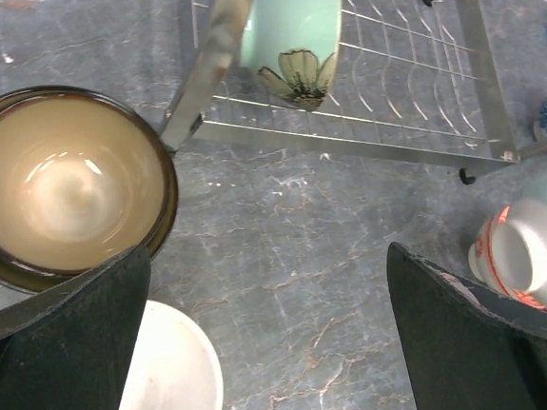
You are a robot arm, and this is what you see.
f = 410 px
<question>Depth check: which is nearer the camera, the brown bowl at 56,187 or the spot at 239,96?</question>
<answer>the brown bowl at 56,187</answer>
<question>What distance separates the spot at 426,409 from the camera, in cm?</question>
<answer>11.2 centimeters</answer>
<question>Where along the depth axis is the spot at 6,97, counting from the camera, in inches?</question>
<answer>9.3 inches</answer>
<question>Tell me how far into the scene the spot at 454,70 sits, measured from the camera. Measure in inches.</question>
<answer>22.3 inches</answer>
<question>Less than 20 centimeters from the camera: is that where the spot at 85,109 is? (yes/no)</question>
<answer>no</answer>
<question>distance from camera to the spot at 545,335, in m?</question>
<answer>0.069 meters</answer>
